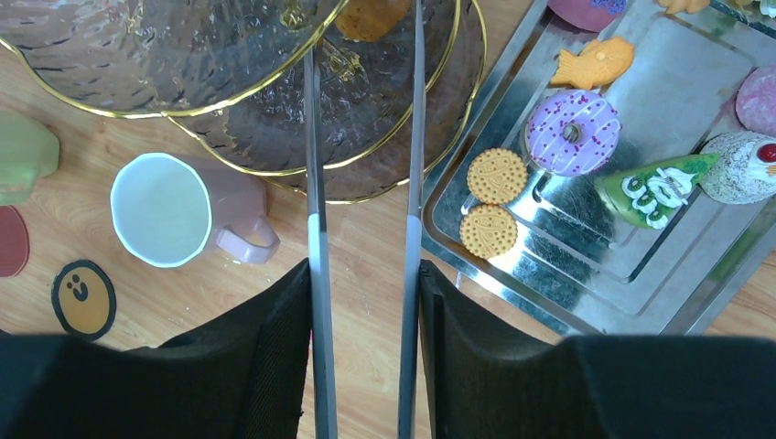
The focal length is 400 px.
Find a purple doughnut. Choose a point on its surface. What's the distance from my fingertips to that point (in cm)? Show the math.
Where the fingertips would meet: pixel (368, 269), depth: about 14.9 cm
Purple doughnut: pixel (575, 113), depth: about 29.9 cm
Ahead = object depth - fingertip depth = 29.9 - 14.9 = 15.0 cm
Right of the fingertips: about 15.2 cm
Down from the fingertips: about -9.9 cm
Straight-line distance = sqrt(ahead^2 + right^2 + down^2) = sqrt(15.0^2 + 15.2^2 + (-9.9)^2) = 23.5 cm
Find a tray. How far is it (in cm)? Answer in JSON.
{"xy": [602, 276], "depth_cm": 33.6}
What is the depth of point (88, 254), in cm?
43.0
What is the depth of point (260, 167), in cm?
23.0
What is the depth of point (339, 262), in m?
0.378
